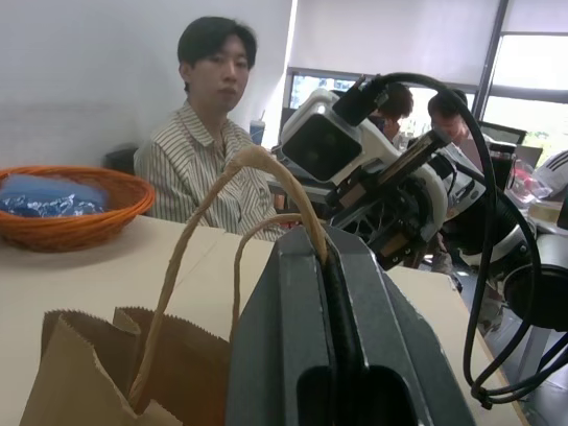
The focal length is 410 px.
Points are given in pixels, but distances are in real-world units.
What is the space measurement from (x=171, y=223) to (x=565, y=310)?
73.3 centimetres

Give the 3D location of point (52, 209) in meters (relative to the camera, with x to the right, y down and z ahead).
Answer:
(-0.404, -0.006, 0.703)

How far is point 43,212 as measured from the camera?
0.683 m

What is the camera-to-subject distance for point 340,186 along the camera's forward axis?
289mm

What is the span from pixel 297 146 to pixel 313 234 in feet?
0.640

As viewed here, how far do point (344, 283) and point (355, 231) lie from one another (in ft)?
0.713

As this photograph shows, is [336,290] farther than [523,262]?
No

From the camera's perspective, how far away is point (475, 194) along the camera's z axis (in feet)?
1.071

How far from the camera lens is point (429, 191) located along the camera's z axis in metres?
0.273

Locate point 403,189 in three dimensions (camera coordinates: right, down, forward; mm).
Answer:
(77, -15, 272)

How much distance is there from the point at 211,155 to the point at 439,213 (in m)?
0.810

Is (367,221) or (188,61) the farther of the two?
(188,61)

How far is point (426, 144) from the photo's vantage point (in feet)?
0.819

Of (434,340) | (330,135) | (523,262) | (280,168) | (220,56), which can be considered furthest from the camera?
(220,56)

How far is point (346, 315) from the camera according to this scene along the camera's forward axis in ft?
0.216

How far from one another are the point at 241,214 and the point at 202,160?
0.168 m

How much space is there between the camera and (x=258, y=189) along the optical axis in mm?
1095

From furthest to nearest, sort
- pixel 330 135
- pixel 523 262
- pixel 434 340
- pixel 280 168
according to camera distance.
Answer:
1. pixel 523 262
2. pixel 330 135
3. pixel 280 168
4. pixel 434 340

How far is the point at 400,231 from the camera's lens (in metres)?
0.274

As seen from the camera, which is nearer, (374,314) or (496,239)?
(374,314)

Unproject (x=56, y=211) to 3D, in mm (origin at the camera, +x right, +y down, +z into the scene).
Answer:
(-397, -3, 705)

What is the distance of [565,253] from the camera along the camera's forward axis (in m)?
0.357

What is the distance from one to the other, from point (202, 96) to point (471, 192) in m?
0.813
